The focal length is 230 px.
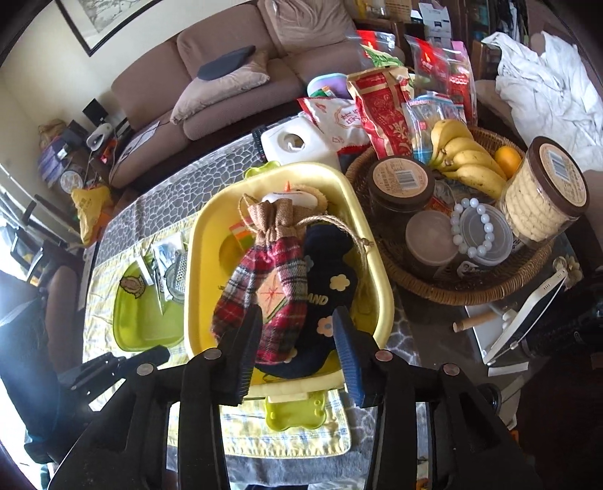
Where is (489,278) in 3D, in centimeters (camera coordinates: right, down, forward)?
(26.3, 3.8, 23.3)

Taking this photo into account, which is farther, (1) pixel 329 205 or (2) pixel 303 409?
(1) pixel 329 205

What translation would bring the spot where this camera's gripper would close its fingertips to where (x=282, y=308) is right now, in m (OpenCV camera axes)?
(-0.012, 0.012, 0.064)

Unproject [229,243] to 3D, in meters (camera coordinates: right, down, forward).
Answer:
(-0.104, -0.011, 0.353)

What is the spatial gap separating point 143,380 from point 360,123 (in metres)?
0.505

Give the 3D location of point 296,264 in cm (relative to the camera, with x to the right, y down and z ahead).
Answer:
(0.0, 1.2, 21.0)

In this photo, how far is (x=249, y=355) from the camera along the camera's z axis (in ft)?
0.299

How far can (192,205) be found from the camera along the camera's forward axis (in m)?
0.568

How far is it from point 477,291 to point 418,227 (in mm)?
117

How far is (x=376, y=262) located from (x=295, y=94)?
41.35 inches

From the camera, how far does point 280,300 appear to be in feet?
0.685

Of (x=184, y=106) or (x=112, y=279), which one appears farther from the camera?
(x=184, y=106)

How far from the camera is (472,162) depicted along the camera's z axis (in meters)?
0.270

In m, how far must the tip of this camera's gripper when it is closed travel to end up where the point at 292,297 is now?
0.063

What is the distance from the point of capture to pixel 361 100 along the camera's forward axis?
0.299 meters

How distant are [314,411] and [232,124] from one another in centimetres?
116.8

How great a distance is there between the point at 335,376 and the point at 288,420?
0.220 feet

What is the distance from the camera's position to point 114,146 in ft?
3.599

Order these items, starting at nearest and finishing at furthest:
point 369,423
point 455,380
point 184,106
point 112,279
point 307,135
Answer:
point 455,380
point 369,423
point 307,135
point 112,279
point 184,106

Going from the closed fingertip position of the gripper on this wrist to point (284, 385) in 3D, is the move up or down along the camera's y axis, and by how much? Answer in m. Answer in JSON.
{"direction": "down", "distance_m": 0.077}

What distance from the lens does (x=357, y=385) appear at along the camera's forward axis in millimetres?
74

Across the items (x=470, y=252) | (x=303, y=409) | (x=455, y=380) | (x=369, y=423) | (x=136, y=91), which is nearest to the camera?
(x=455, y=380)

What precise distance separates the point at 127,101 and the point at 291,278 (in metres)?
1.895

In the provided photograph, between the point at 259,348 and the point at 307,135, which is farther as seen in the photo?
the point at 307,135

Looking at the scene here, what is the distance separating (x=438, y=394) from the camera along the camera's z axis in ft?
0.203

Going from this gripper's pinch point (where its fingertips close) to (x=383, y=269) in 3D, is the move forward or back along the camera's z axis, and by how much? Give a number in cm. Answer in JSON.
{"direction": "forward", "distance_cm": 6.5}

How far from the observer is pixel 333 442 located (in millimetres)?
239
